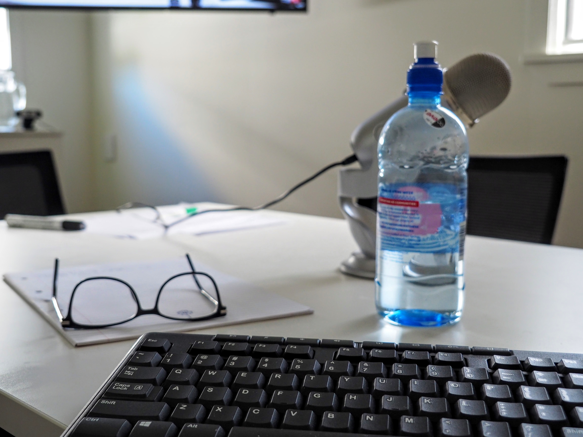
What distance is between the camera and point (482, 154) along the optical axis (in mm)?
1745

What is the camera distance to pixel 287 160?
97.7 inches

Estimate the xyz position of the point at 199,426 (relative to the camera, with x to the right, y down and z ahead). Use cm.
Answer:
(-5, 12, 34)

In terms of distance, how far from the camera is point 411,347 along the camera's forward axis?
45 cm

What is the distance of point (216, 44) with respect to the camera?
2.71 m

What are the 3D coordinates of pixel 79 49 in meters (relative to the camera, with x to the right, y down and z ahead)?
(-1.33, -1.06, 3.52)

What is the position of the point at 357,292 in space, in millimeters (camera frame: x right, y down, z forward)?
(87, 97, 734)

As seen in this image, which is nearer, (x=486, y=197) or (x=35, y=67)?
(x=486, y=197)

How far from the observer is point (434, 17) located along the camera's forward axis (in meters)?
1.90

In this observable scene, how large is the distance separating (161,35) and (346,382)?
296 centimetres

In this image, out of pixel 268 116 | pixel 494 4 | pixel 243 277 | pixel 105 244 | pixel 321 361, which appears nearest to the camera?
pixel 321 361

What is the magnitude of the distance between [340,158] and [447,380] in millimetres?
1931

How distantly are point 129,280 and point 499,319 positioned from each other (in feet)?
1.57

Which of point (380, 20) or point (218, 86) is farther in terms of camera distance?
point (218, 86)

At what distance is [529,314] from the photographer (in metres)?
0.64

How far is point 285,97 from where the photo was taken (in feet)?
8.05

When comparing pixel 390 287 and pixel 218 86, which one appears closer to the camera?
pixel 390 287

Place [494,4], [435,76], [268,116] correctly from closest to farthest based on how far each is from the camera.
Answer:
[435,76] < [494,4] < [268,116]

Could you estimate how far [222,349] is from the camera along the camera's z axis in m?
0.45

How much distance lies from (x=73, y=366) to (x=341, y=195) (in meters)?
0.46

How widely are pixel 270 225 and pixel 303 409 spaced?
0.95 meters

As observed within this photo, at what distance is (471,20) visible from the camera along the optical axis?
1.81 m

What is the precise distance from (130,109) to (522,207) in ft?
8.56
